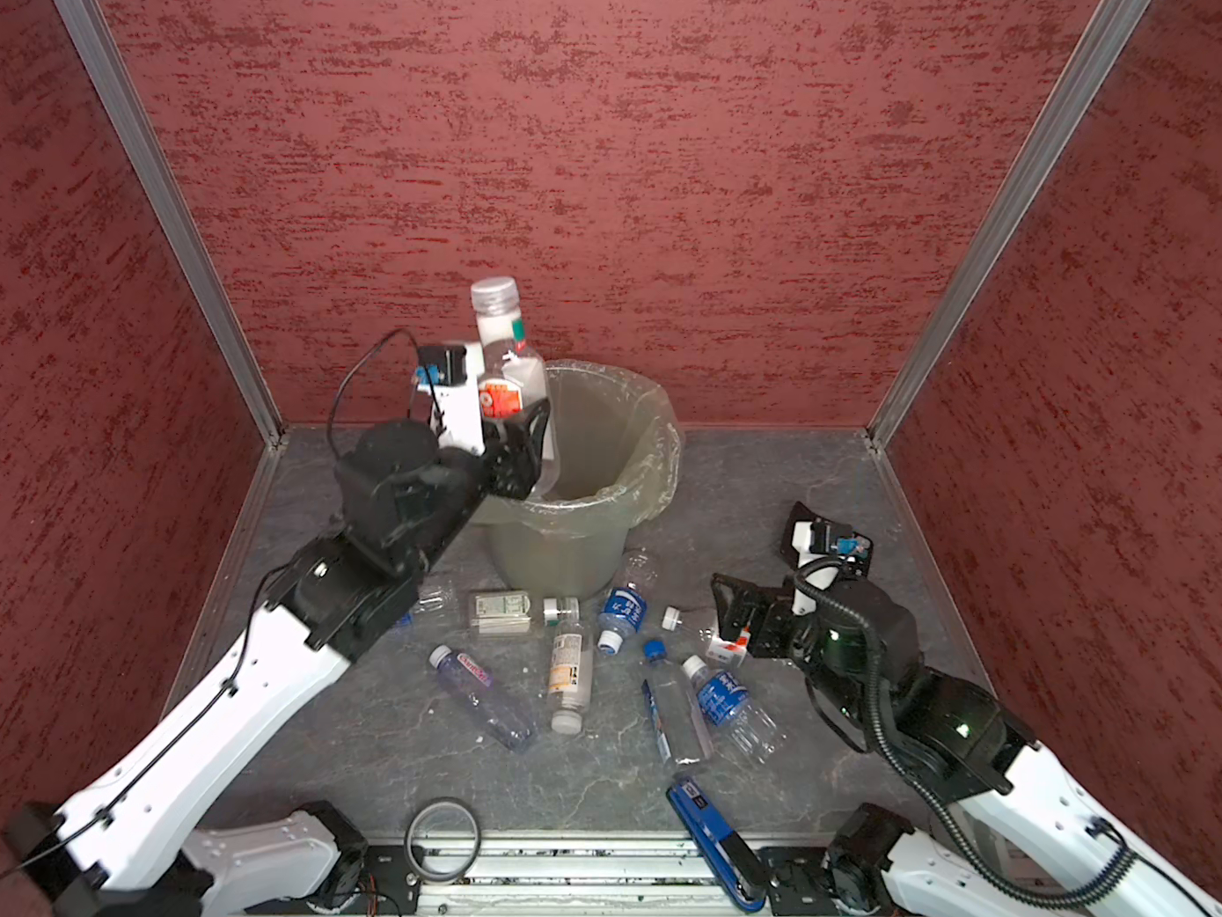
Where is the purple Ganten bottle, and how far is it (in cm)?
(470, 681), 87.1 cm
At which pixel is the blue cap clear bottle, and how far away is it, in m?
(681, 730), 0.865 m
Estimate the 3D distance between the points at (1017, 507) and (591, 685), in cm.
66.0
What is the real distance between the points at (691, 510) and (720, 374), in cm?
25.9
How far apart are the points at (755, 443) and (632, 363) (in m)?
0.292
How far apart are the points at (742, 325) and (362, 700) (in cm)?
84.8
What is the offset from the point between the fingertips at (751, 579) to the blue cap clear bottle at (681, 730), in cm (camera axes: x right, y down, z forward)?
-5.0, 22.6, 14.4
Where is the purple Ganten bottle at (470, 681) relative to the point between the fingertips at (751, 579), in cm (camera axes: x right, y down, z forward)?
-33.7, 16.1, 15.0
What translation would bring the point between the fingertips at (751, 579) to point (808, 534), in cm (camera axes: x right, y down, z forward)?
2.4, -5.8, -10.1
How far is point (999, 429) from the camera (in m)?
0.952
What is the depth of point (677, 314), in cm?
106.5
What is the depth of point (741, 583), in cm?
63.5
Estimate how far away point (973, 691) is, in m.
0.501
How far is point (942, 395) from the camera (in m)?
1.095
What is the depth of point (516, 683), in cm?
92.1
